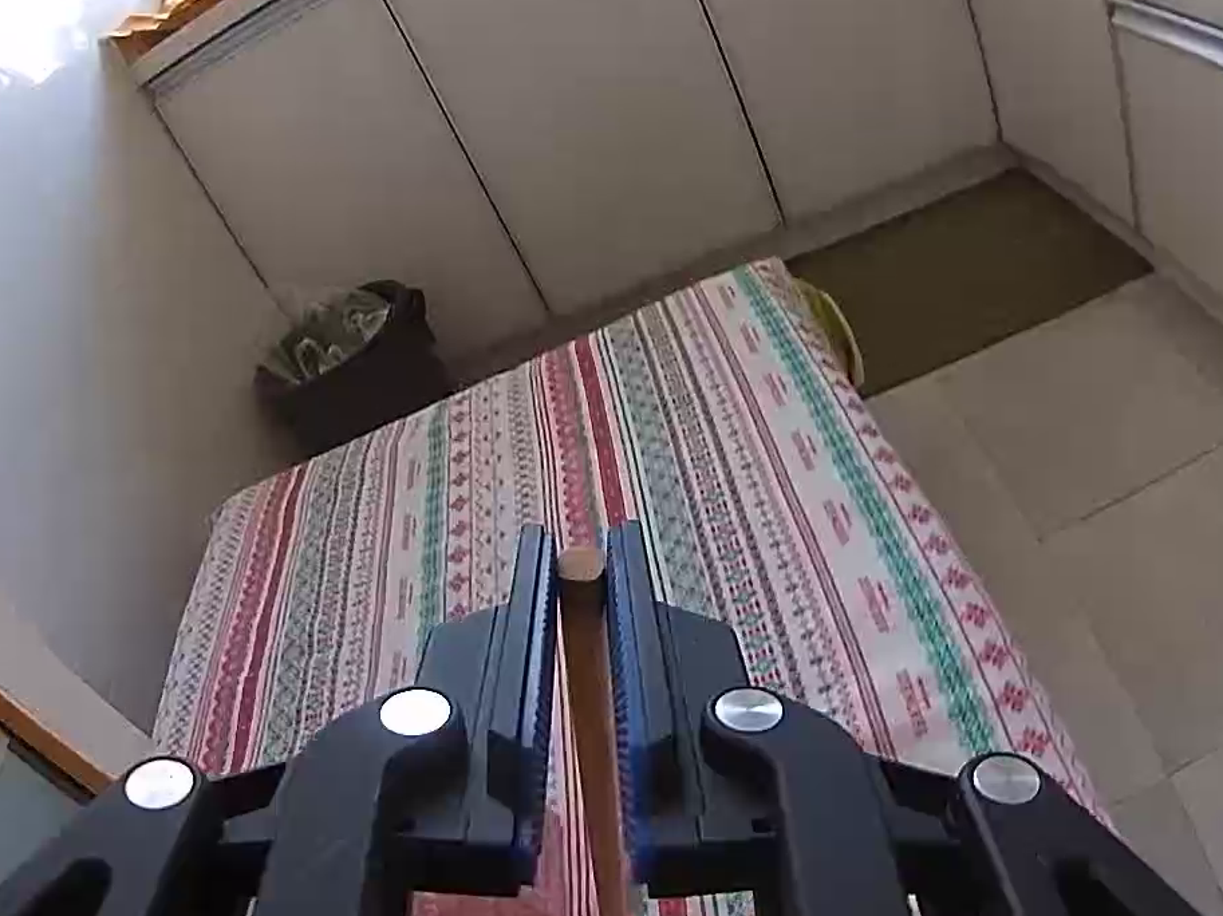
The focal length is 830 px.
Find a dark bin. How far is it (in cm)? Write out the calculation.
Position in the image: (391, 375)
Opposite edges: (264, 403), (429, 329)
Apparent span = sqrt((429 - 264)^2 + (403 - 329)^2) = 181 px
Physical span ≈ 26.0 cm
Distance = focal length * physical span / apparent span = 830 * 26.0 / 181 = 119.2 cm
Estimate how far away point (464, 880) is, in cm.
6.8
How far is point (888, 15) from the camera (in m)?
1.094
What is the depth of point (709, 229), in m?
1.273
